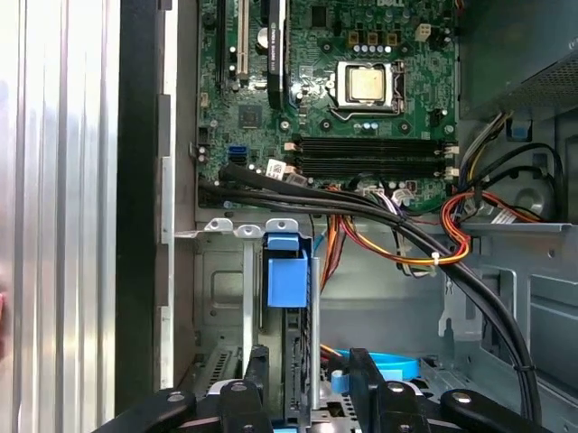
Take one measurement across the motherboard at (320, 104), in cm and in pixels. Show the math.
Physical size ≈ 24.3 cm
Edge pixels: (199, 104), (453, 104)
Size in the image = 453 − 199 = 254 px
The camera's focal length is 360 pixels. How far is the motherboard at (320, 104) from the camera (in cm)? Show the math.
Distance = focal length × physical size ÷ size in the image = 360 × 24.3 ÷ 254 = 34.4 cm
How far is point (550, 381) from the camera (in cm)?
22.7
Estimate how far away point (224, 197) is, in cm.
28.5
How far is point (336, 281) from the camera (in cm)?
35.2
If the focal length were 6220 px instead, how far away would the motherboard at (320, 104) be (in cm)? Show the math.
Distance = focal length × physical size ÷ size in the image = 6220 × 24.3 ÷ 254 = 595.1 cm
